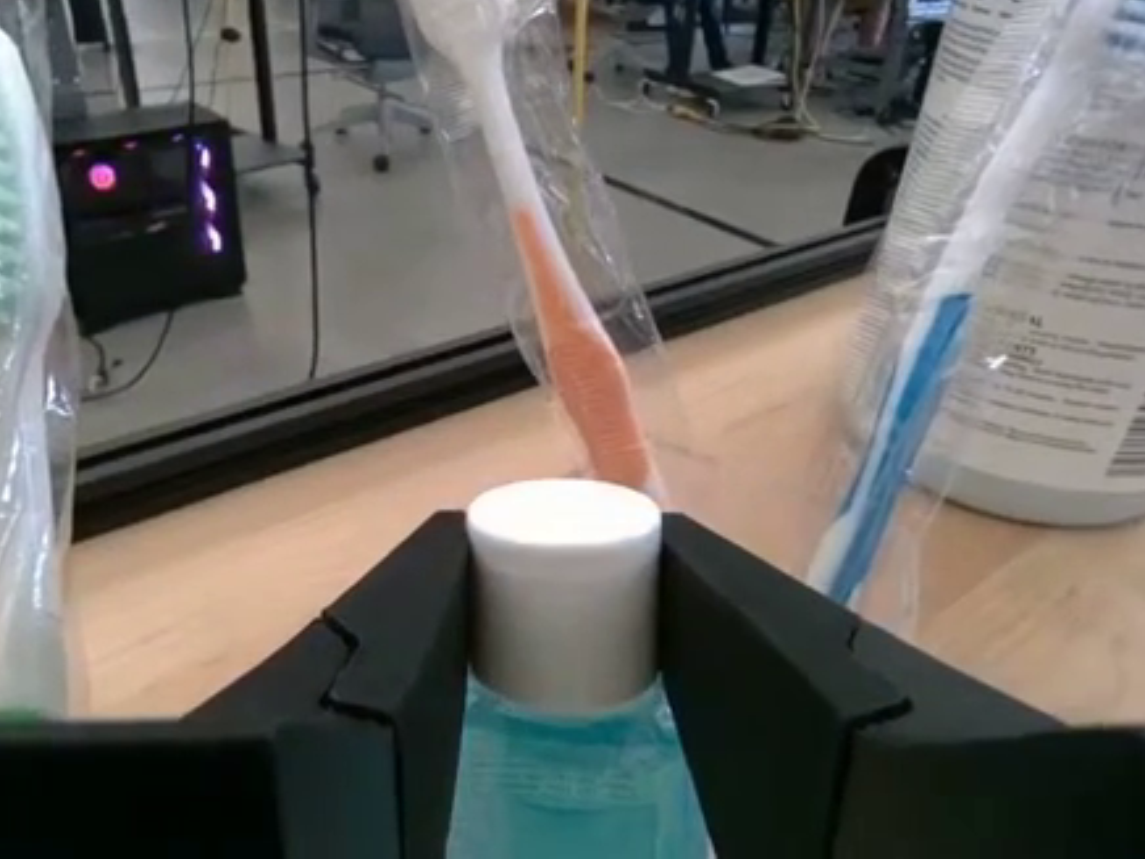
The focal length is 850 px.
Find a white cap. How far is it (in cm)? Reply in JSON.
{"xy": [563, 531], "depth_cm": 9.5}
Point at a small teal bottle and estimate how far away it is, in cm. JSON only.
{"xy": [573, 789], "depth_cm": 10.4}
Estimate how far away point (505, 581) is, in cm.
9.3
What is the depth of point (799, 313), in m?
0.400
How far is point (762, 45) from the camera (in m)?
4.495
